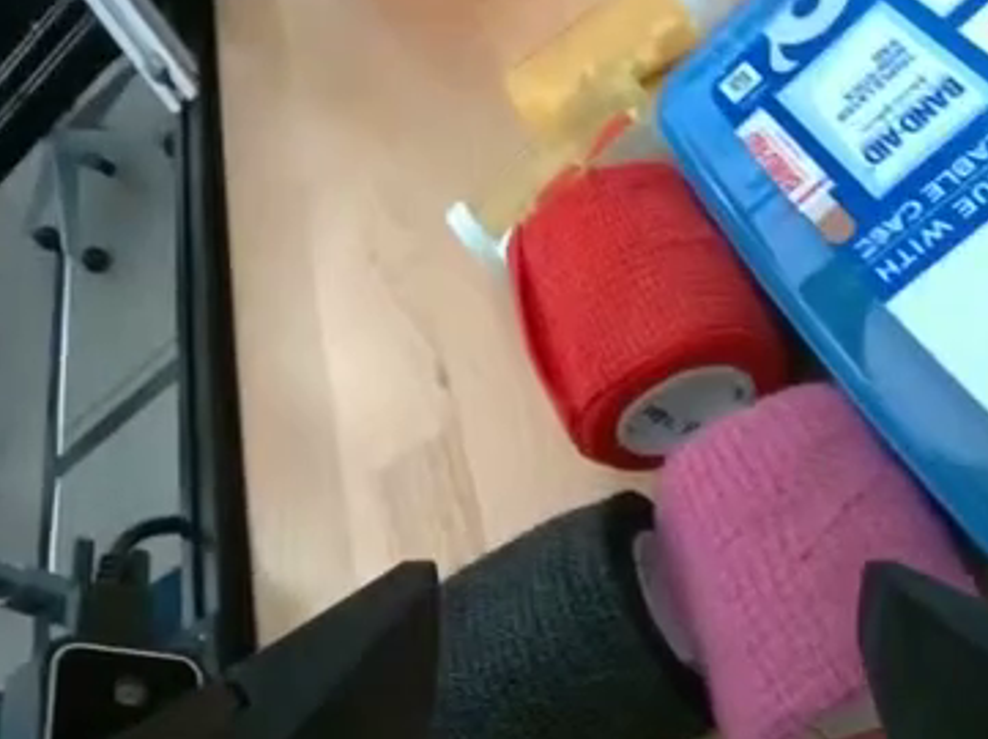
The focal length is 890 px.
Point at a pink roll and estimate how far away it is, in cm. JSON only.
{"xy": [795, 504], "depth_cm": 14.1}
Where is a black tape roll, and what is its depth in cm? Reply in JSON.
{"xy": [570, 696], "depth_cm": 15.8}
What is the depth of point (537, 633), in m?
0.160
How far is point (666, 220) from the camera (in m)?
0.177
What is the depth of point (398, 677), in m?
0.087
